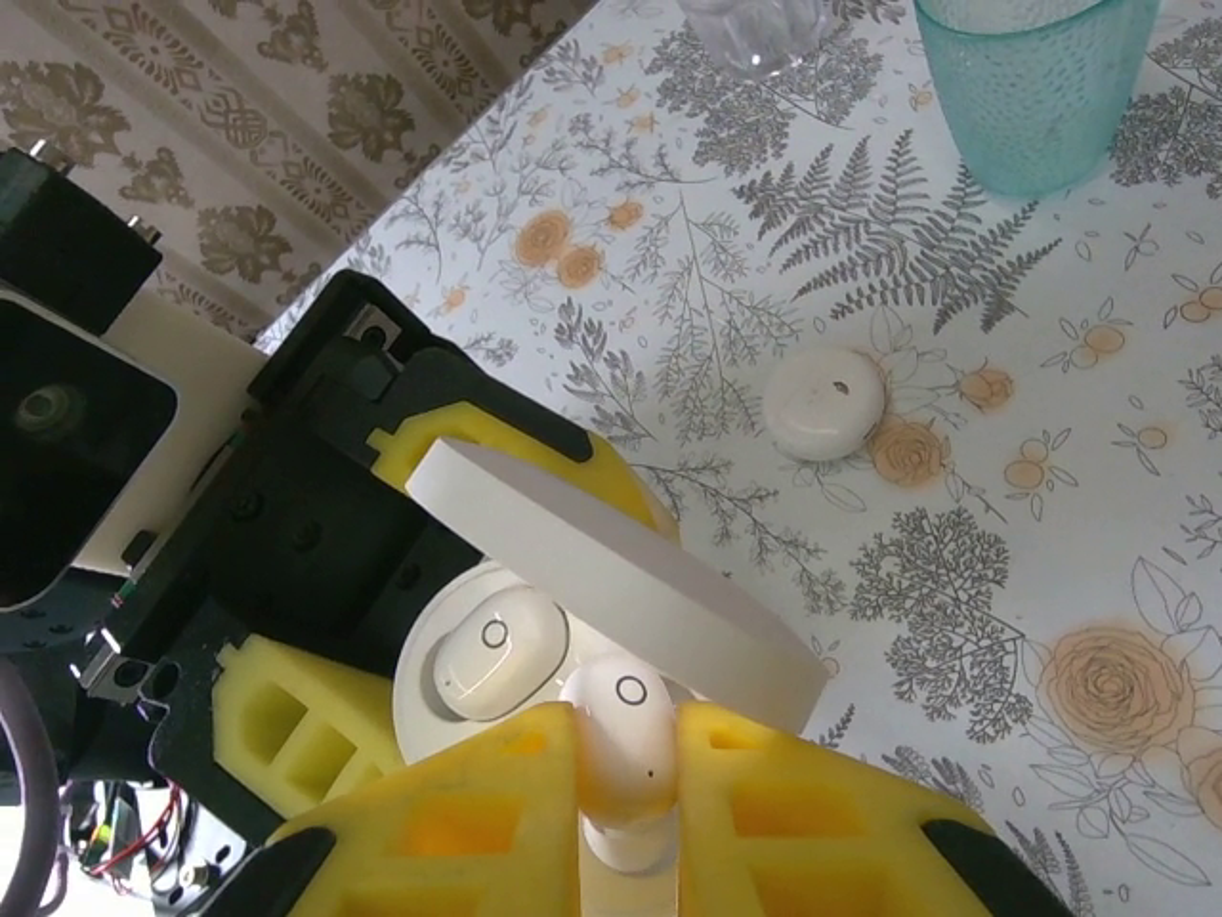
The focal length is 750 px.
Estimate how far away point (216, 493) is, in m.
0.14
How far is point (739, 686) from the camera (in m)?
0.08
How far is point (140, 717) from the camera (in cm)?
38.3
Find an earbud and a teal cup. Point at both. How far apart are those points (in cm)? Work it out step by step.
Earbud: pixel (506, 648), depth ≈ 10.8 cm
Teal cup: pixel (1033, 75), depth ≈ 24.7 cm
Offset across the image ≈ 22.1 cm
Depth offset = 24.7 − 10.8 = 13.9 cm
Straight-line distance = √(offset across the image² + depth offset²) = √(22.1² + 13.9²) = 26.1 cm
